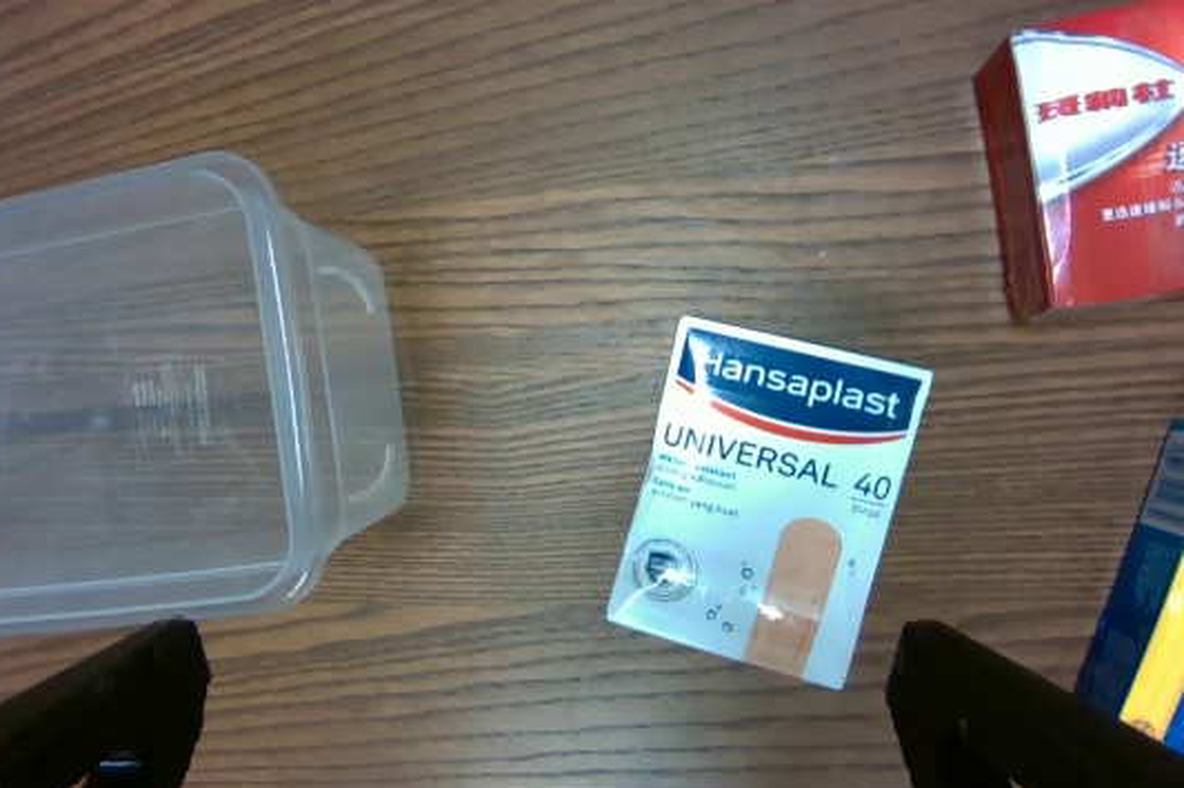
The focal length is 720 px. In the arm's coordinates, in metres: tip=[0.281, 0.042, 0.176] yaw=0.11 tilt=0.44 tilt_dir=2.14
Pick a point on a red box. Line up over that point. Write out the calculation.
Red box: pixel (1114, 89)
Spot straight below the gripper: (638, 470)
Error right in the picture ≈ 0.141 m
Error up in the picture ≈ 0.122 m
Picture right, in the arm's axes = (cos(yaw), sin(yaw)) = (cos(0.11), sin(0.11)) = (0.994, 0.110)
Picture up, in the arm's axes = (-sin(yaw), cos(yaw)) = (-0.110, 0.994)
Move = error right × picture right + error up × picture up = 0.141 × (0.994, 0.110) + 0.122 × (-0.110, 0.994) = (0.127, 0.137) m
Goal = tip + move = (0.281, 0.042) + (0.127, 0.137) = (0.408, 0.179) m
Length of the move = √(0.127² + 0.137²) = 0.187 m
Already lined up (within 0.02 m)? 0.187 ≥ 0.02, so no
